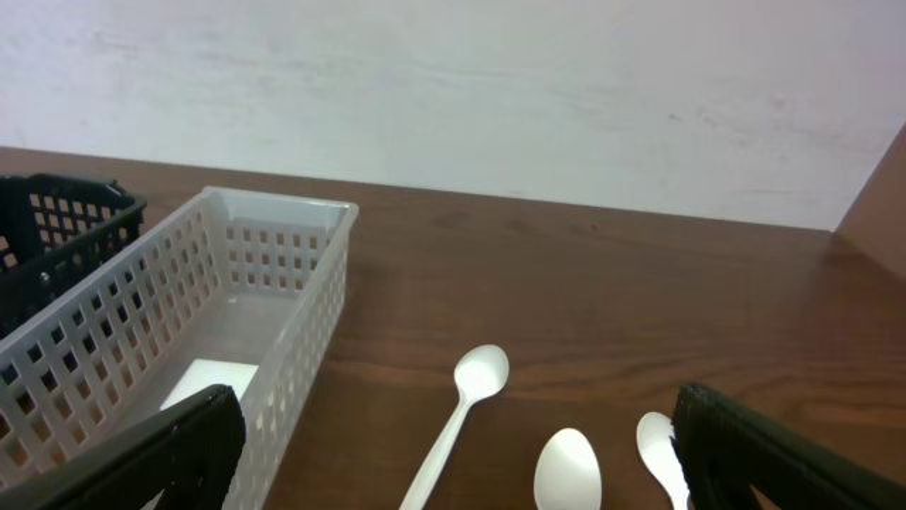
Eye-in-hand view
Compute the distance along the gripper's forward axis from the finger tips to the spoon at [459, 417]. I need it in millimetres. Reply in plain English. Around 158 mm forward.
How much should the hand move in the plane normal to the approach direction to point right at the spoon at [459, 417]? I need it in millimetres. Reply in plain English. It's 6 mm to the right and 152 mm down.
